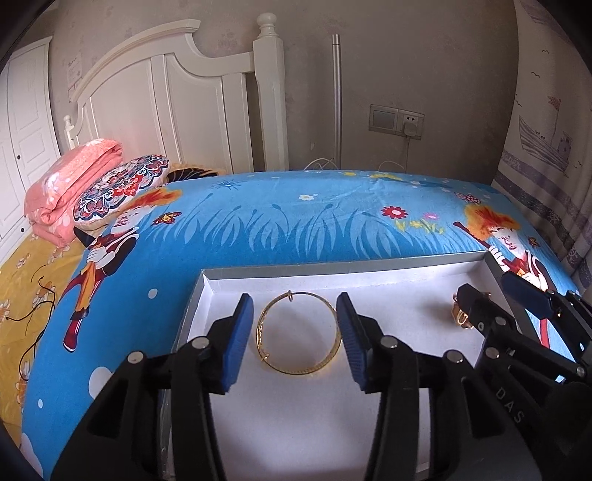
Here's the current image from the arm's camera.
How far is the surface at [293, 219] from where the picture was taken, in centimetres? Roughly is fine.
approx. 29 centimetres
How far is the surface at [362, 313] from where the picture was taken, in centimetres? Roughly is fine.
approx. 18 centimetres
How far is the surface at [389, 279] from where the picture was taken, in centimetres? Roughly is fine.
approx. 19 centimetres
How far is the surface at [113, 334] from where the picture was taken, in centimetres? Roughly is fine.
approx. 16 centimetres
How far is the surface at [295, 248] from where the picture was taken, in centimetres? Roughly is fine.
approx. 25 centimetres
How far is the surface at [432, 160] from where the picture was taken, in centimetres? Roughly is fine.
approx. 63 centimetres
